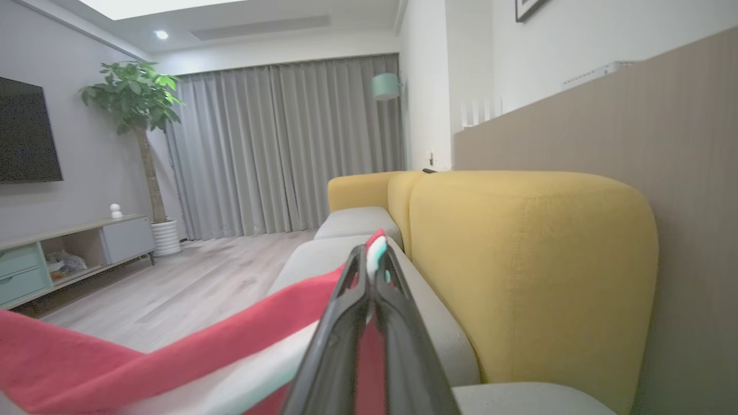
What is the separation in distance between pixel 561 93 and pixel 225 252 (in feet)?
9.78

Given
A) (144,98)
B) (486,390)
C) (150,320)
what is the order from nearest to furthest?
(486,390) → (150,320) → (144,98)

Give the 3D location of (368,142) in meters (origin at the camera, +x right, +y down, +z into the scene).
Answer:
(-0.019, -1.096, 3.526)

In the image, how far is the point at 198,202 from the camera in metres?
3.59

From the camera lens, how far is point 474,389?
463 millimetres

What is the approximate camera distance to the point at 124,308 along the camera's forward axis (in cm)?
174.3

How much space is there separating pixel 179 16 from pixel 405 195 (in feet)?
9.54

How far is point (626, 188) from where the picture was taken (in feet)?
1.66

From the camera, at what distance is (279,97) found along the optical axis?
11.125 feet

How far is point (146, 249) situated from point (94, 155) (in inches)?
38.16

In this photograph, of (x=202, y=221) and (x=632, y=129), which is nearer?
(x=632, y=129)

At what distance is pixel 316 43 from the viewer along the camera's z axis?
10.664ft

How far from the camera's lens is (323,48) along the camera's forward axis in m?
3.26

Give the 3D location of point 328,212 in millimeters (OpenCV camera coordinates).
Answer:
(-534, -232, 3677)

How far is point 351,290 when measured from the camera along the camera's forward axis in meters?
0.08

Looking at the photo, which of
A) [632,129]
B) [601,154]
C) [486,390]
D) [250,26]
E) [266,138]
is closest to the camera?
[486,390]

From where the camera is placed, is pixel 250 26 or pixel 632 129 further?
pixel 250 26

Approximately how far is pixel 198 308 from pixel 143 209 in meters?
2.07

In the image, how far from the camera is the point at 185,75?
10.853ft

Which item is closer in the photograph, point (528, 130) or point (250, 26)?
point (528, 130)

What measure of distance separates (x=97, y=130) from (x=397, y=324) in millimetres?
3656

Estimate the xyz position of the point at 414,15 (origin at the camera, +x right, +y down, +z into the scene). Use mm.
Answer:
(375, -1813, 2354)

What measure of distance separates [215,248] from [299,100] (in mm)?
1988
